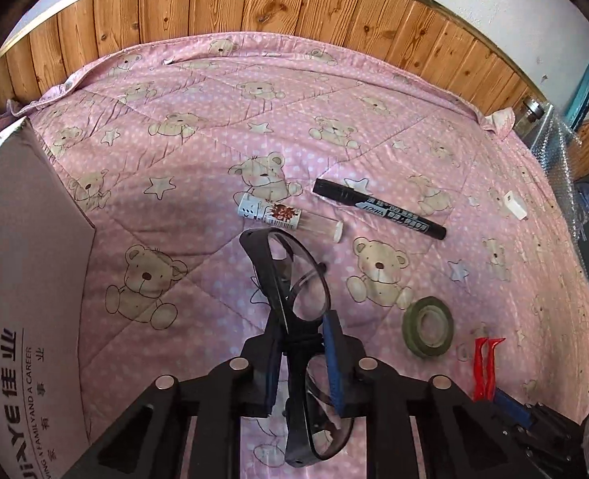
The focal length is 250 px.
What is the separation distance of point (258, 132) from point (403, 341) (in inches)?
9.15

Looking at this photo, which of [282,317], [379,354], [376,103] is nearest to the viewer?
[282,317]

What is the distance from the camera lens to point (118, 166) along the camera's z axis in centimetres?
18.6

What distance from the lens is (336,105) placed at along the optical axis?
0.297m

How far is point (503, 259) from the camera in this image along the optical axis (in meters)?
0.218

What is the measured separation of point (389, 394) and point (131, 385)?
0.485 ft

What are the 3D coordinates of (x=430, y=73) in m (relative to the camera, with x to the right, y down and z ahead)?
(0.286, -0.365, 0.378)

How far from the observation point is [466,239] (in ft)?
0.714

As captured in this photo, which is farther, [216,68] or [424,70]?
[424,70]

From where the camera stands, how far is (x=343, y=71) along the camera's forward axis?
0.350 meters

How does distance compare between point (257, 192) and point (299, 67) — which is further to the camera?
point (299, 67)

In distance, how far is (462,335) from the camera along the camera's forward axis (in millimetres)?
162

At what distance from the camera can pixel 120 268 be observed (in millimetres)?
145

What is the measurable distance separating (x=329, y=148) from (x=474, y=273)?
19.8cm

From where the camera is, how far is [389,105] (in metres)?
0.337

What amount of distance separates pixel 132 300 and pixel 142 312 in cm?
1.2

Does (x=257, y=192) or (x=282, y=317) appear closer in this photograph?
(x=282, y=317)

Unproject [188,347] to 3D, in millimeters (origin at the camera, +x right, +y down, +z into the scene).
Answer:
(-66, 65, 130)

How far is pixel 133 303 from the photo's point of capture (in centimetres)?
13.5

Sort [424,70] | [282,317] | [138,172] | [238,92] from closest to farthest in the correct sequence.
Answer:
[282,317]
[138,172]
[238,92]
[424,70]

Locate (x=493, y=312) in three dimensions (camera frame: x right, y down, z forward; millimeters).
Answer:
(202, 71, 179)

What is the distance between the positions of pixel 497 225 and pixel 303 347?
12.40 inches
